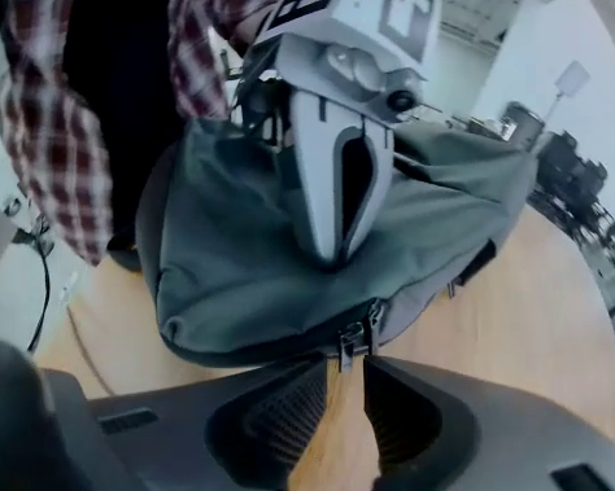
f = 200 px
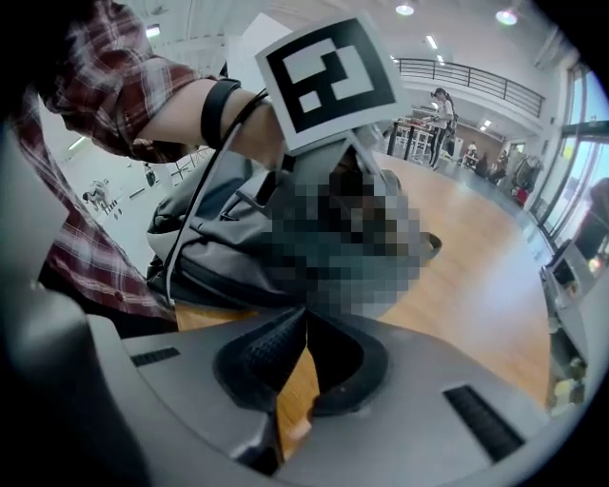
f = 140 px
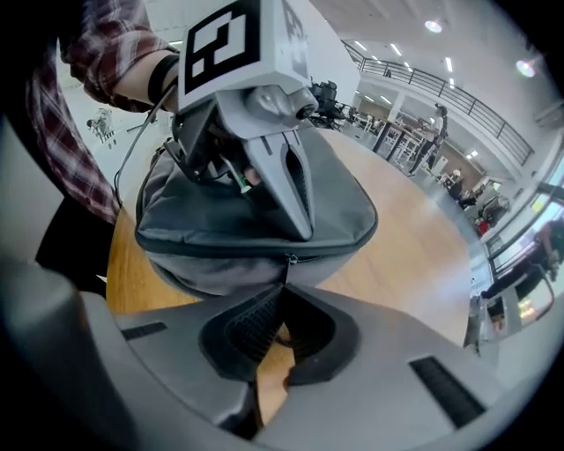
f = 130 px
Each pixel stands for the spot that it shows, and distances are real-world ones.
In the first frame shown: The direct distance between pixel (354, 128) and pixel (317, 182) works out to 0.047 m.
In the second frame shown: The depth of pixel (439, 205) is 0.310 m.
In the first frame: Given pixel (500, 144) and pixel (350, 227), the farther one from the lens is pixel (500, 144).
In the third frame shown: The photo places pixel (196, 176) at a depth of 0.117 m.
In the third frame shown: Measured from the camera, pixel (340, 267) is 0.171 m away.
